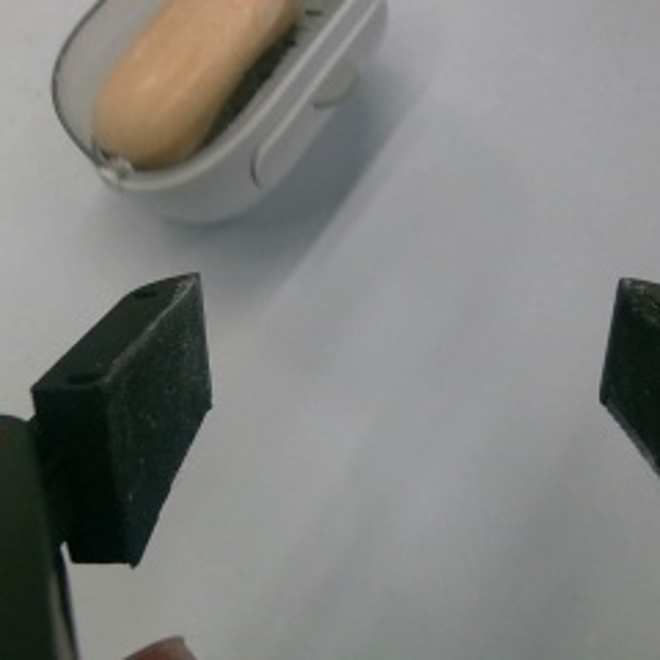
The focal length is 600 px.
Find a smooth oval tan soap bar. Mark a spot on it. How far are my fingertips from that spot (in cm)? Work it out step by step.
Where the fingertips would meet: at (395, 304), depth ~ 10.8 cm
Smooth oval tan soap bar: at (171, 81), depth ~ 18.7 cm
Forward = object depth - fingertip depth = 18.7 - 10.8 = 7.9 cm
Right of the fingertips ~ -6.7 cm
Down from the fingertips ~ -7.4 cm
Total distance = sqrt(forward**2 + right**2 + down**2) = sqrt(7.9**2 + (-6.7)**2 + (-7.4)**2) = 12.7 cm
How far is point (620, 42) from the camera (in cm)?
26.4
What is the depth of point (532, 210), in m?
0.244
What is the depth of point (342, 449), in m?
0.220
